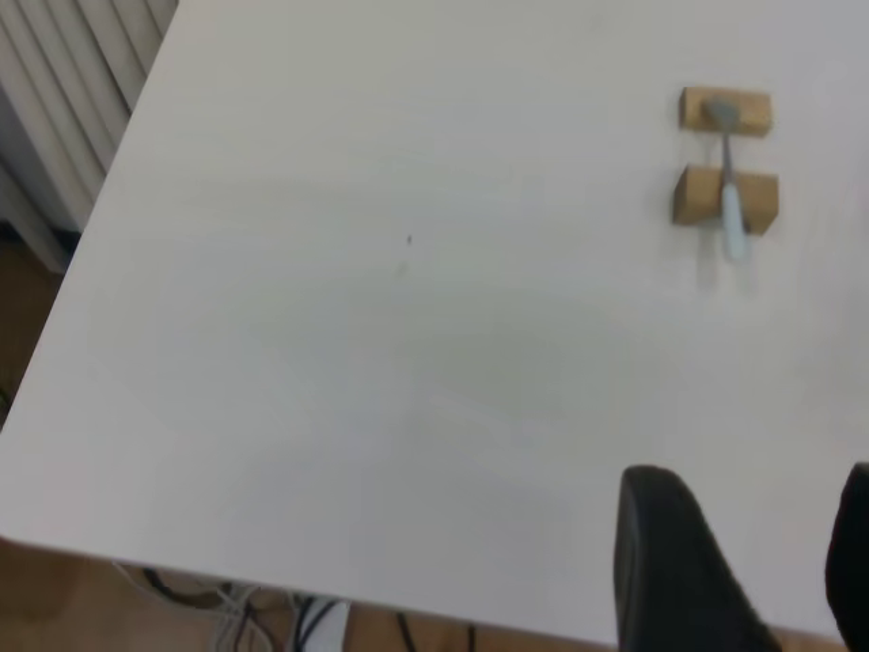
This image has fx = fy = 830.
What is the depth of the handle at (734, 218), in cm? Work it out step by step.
True span ≈ 5.2 cm
Opposite edges: (731, 183), (738, 262)
Apparent span = √((738 - 731)² + (262 - 183)²) = 79 px
Depth = focal length × true span / apparent span = 830 × 5.2 / 79 = 54.6 cm
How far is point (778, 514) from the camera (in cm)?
48.6
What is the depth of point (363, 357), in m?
0.528
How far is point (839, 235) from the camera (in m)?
0.569
